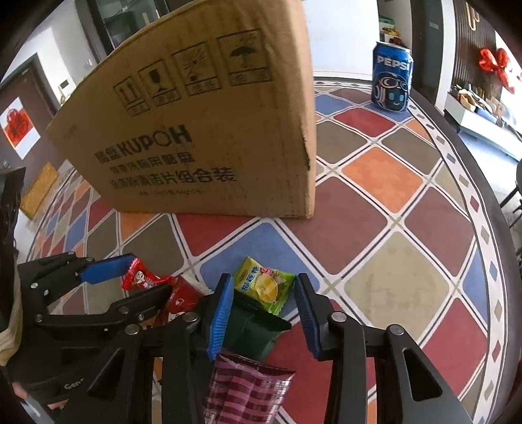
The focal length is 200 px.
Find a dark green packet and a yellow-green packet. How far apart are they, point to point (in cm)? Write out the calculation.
Dark green packet: at (253, 328), depth ≈ 10.5 cm
Yellow-green packet: at (269, 286), depth ≈ 11.8 cm
Difference in the image plane ≈ 2.5 cm
Depth difference = 11.8 - 10.5 = 1.3 cm
Straight-line distance = sqrt(difference in the image plane^2 + depth difference^2) = sqrt(2.5^2 + 1.3^2) = 2.8 cm
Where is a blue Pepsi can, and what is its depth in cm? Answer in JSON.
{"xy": [385, 90], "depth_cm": 20.0}
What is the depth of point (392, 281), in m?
0.11
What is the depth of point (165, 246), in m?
0.17
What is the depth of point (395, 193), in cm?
14.9
